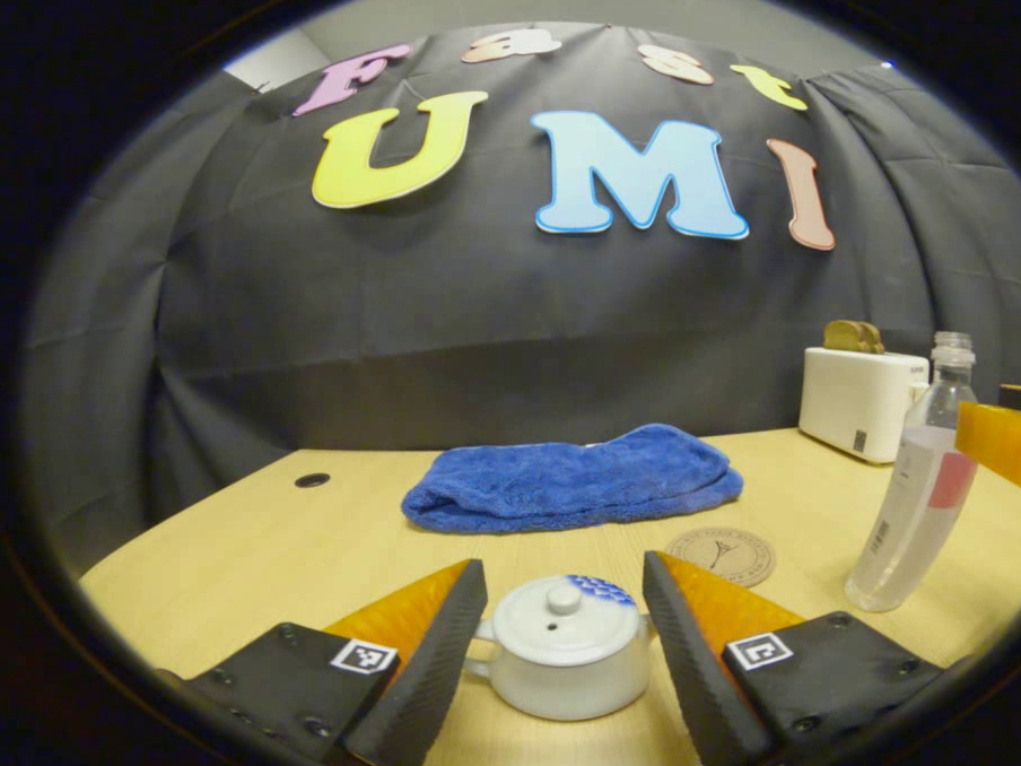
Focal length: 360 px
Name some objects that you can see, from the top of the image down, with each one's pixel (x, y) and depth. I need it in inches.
1. colorful letter: [585, 148]; 19.9 in
2. colorful letter: [809, 227]; 20.9 in
3. blue towel: [651, 471]; 15.8 in
4. round wooden coaster: [743, 558]; 9.7 in
5. white ceramic pot: [570, 647]; 4.1 in

